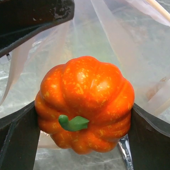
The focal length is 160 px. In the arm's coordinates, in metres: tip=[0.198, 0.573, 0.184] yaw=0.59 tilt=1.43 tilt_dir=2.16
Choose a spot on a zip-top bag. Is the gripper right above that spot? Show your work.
Zip-top bag: at (136, 45)
Going straight down, the gripper lands at: (85, 103)
Error right in the image ≈ 0.128 m
Error up in the image ≈ 0.258 m
Image right, in the arm's axes = (cos(yaw), sin(yaw)) = (cos(0.59), sin(0.59)) = (0.831, 0.556)
Image up, in the arm's axes = (-sin(yaw), cos(yaw)) = (-0.556, 0.831)
Move = error right * image right + error up * image up = 0.128 * (0.831, 0.556) + 0.258 * (-0.556, 0.831) = (-0.037, 0.286) m
Goal = tip + move = (0.198, 0.573) + (-0.037, 0.286) = (0.161, 0.859) m
Distance to move = sqrt((-0.037)^2 + 0.286^2) = 0.288 m
Lined up (within 0.02 m)? 0.288 >= 0.02, so no
